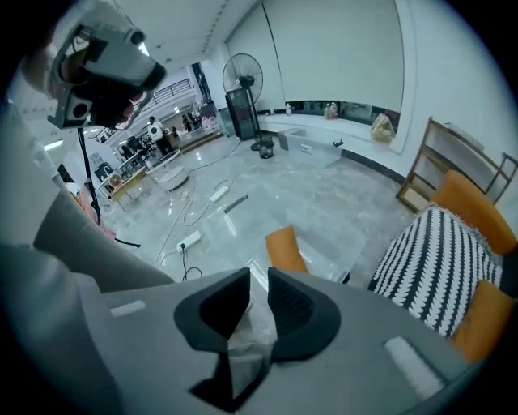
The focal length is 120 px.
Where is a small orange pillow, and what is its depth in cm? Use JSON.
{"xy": [281, 242], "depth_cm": 64.2}
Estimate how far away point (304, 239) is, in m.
0.71
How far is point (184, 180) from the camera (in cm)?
182.6
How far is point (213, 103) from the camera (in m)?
3.81
